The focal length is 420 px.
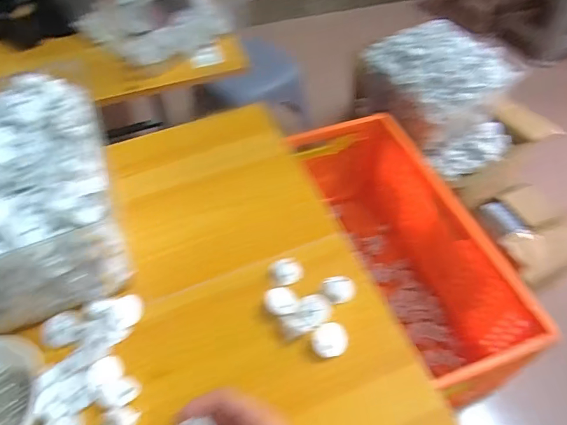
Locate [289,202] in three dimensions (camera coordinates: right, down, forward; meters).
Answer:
(0.009, -0.014, 0.600)

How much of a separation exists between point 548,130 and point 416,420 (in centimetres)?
97.3

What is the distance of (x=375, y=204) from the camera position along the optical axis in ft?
3.718

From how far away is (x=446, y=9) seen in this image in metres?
1.596

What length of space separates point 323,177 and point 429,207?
310 mm

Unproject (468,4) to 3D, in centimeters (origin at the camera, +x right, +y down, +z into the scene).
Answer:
(66.5, -74.8, 150.7)

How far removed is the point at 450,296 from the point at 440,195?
0.777ft

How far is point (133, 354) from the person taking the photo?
446 mm

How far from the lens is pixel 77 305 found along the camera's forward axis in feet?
1.522

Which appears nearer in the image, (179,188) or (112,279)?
(112,279)

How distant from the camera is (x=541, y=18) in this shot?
142.5cm

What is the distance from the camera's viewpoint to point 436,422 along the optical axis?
1.288 ft

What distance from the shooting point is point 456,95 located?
92.6 centimetres

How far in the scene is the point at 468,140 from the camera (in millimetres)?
1022

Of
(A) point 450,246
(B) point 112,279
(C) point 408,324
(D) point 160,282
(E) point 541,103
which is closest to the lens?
(B) point 112,279

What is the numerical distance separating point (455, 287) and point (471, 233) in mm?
158

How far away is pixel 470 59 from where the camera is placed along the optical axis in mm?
971

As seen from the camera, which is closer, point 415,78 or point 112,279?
point 112,279

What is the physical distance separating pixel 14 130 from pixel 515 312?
2.574 feet

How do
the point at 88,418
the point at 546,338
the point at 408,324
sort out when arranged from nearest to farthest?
the point at 88,418 → the point at 546,338 → the point at 408,324

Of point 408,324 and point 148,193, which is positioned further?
point 408,324

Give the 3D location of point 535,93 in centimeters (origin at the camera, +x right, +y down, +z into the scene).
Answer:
(91.9, -43.3, 152.9)
